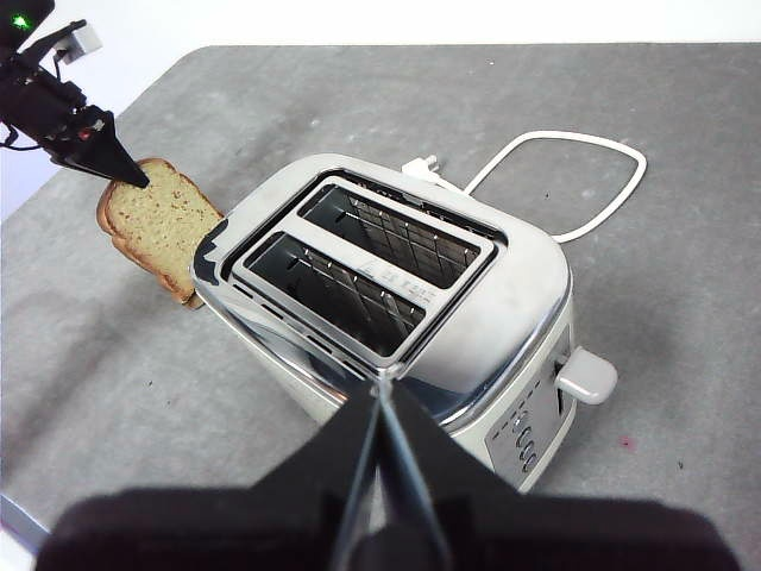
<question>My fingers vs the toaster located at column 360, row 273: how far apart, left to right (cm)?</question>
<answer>Left by 1.7 cm</answer>
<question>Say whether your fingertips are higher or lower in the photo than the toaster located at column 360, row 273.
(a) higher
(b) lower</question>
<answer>b</answer>
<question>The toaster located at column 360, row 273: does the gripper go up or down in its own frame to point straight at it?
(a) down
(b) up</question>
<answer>a</answer>
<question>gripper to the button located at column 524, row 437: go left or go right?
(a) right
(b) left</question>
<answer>a</answer>
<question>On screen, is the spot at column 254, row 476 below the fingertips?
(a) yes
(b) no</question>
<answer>a</answer>
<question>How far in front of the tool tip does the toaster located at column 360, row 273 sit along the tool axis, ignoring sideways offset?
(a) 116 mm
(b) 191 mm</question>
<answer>b</answer>
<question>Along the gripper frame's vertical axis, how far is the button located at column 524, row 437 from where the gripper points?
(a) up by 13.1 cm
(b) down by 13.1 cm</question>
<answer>b</answer>
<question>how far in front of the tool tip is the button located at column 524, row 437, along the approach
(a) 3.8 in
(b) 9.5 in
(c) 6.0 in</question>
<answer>c</answer>
